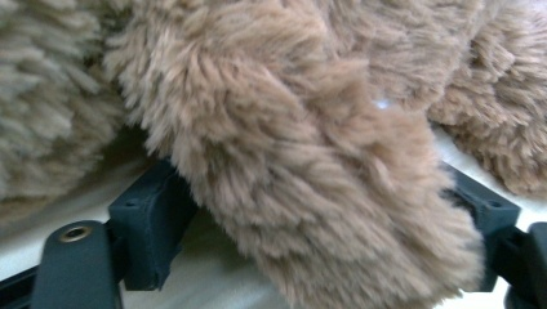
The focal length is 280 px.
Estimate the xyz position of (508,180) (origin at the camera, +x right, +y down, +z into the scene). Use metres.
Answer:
(0.109, 0.012, 0.129)

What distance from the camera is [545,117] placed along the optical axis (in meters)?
0.110

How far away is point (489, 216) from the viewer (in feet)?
0.211

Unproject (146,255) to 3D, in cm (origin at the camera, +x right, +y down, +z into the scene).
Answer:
(-3.0, 2.4, 6.6)

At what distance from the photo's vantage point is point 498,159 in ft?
0.418

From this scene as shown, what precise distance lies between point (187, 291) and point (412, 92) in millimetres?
97

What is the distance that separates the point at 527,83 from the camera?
0.359ft

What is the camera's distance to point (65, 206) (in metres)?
0.085

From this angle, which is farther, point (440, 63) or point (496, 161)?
point (496, 161)

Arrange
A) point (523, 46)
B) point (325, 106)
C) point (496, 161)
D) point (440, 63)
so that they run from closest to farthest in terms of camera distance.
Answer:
1. point (325, 106)
2. point (440, 63)
3. point (523, 46)
4. point (496, 161)

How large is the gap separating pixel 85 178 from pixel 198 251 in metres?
0.048

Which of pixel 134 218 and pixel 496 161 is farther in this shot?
pixel 496 161

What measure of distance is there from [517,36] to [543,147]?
1.81 inches

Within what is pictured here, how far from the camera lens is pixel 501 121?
0.380 ft

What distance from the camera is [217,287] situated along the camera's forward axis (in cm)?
9.6

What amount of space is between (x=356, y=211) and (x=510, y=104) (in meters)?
0.109

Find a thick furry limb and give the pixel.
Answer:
[323,193]

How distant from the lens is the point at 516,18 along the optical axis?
10.7 cm
